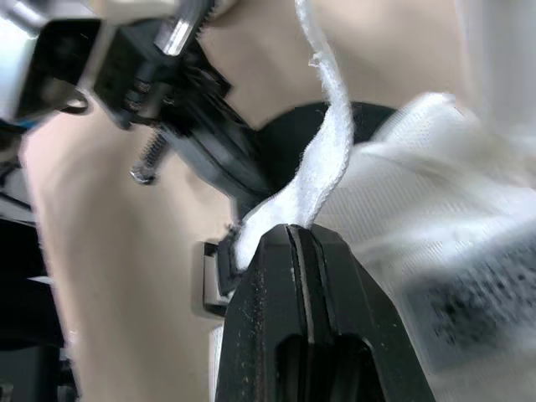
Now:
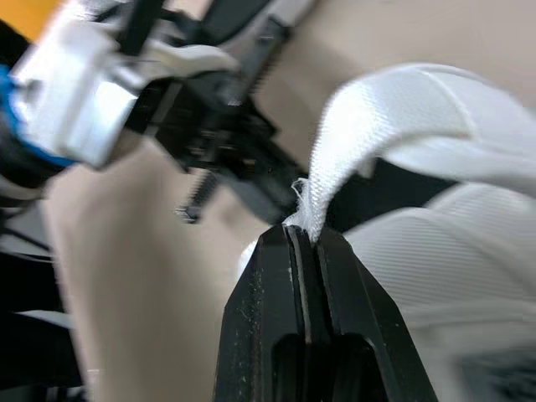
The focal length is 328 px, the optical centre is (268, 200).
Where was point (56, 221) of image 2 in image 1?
[36, 189]
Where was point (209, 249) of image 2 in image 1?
[175, 210]
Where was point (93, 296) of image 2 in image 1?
[72, 261]
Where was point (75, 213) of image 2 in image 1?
[53, 180]
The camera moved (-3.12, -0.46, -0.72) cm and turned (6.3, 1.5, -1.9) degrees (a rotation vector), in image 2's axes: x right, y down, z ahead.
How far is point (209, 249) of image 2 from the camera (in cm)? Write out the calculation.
Match in image 1: (175, 210)
Lens distortion: small
Corrected for the turn = (175, 210) rotated by (-6.3, -1.5, 1.9) degrees = (164, 243)
Disparity in x = 164 - 209 = -45 px
Pixels from centre = 164 - 268 = -104 px
Depth = (focal length · move right - pixels from centre · move ahead) / disparity = (328 · (-3.12) - (-104) · (-0.72)) / (-45) = (-1023.36 - 74.88) / (-45) = -1098.24 / (-45) = 24.4 cm
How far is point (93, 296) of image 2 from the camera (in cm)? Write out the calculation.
Match in image 1: (72, 261)
Lens distortion: small
Corrected for the turn = (72, 261) rotated by (-6.3, -1.5, 1.9) degrees = (52, 294)
Disparity in x = 52 - 93 = -41 px
Pixels from centre = 52 - 268 = -216 px
Depth = (focal length · move right - pixels from centre · move ahead) / disparity = (328 · (-3.12) - (-216) · (-0.72)) / (-41) = (-1023.36 - 155.52) / (-41) = -1178.88 / (-41) = 28.8 cm
